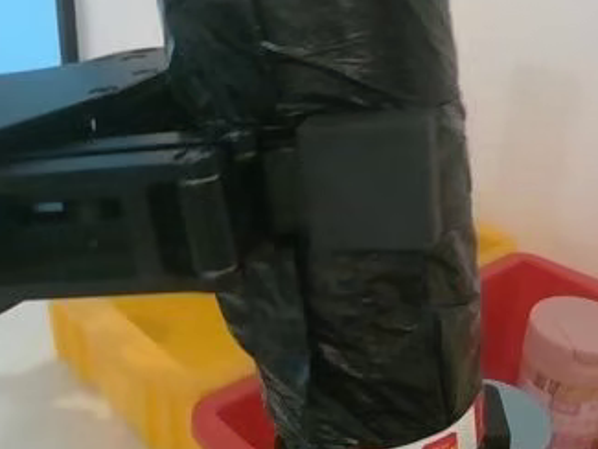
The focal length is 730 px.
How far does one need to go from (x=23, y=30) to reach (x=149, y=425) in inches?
35.22

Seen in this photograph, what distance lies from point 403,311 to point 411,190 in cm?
2.2

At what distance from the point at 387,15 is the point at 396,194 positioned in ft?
0.08

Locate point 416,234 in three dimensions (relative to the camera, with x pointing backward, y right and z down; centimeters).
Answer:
(-10.8, 1.8, 0.2)

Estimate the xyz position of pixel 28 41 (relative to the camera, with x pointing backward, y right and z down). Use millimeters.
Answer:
(-1087, -385, -262)

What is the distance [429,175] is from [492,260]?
1.066 feet

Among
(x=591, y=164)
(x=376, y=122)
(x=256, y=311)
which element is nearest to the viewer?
(x=376, y=122)

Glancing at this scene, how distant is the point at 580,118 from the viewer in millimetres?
441

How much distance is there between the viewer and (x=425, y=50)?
0.10 metres

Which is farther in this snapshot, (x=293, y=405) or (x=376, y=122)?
(x=293, y=405)

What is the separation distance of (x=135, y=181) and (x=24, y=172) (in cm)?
1.6

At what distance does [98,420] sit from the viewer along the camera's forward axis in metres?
0.38

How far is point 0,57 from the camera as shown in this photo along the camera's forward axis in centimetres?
120.5

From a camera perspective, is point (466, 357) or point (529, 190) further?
point (529, 190)

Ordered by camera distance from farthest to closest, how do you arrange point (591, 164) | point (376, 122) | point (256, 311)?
point (591, 164) > point (256, 311) > point (376, 122)

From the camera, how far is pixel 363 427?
12.7cm

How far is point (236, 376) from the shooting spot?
30.4 cm

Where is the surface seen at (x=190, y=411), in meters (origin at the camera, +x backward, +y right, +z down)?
(-0.302, -0.045, 0.078)

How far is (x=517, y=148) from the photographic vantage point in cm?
48.0

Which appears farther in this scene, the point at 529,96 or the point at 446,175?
the point at 529,96

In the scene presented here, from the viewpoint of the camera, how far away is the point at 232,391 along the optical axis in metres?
0.30

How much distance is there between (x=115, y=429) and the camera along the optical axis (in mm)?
369

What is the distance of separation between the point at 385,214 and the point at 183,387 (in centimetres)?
21.4
